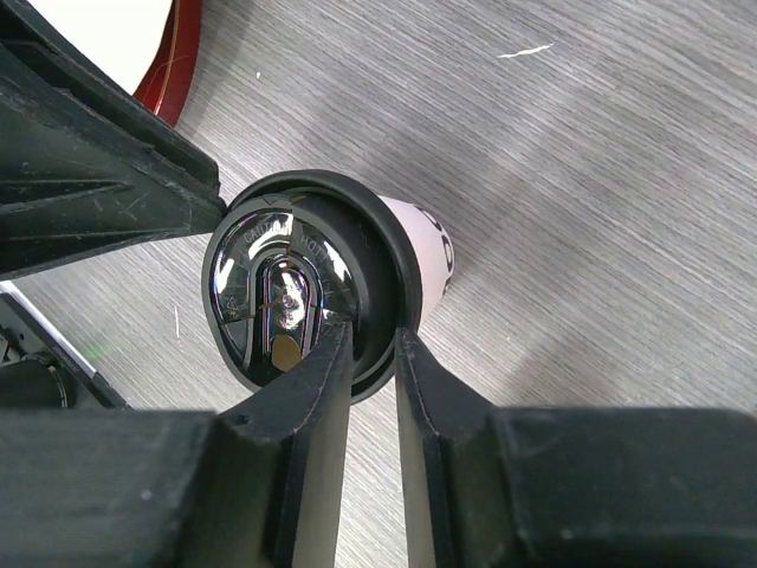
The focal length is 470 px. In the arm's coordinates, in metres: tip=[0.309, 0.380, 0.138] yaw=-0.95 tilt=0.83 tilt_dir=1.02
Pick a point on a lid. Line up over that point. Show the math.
Lid: pixel (272, 284)
Going straight down, the gripper lands at: (374, 337)
Error right in the image ~ -0.038 m
Error up in the image ~ 0.015 m
Image right, in the arm's axes = (cos(yaw), sin(yaw)) = (cos(-0.95), sin(-0.95)) = (0.582, -0.813)
Image up, in the arm's axes = (-sin(yaw), cos(yaw)) = (0.813, 0.582)
Move = error right * image right + error up * image up = -0.038 * (0.582, -0.813) + 0.015 * (0.813, 0.582) = (-0.010, 0.040) m
New position = tip + move = (0.309, 0.380) + (-0.010, 0.040) = (0.299, 0.420) m
Distance to move = sqrt((-0.010)**2 + 0.040**2) = 0.041 m
Lined up to begin with (within 0.02 m)? 0.041 >= 0.02, so no
